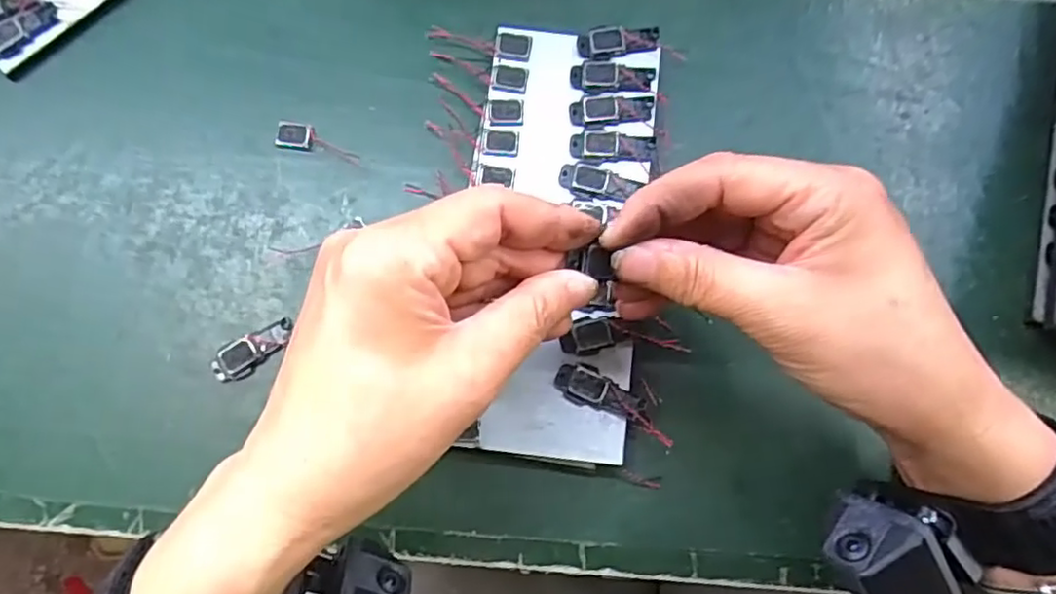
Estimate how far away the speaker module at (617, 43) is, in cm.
32.3
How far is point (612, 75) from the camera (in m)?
0.317
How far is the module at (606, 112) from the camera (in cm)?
31.6
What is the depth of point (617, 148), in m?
0.311
